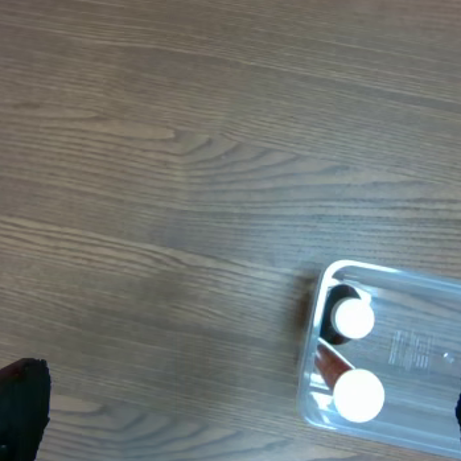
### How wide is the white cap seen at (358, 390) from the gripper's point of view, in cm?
3.4 cm

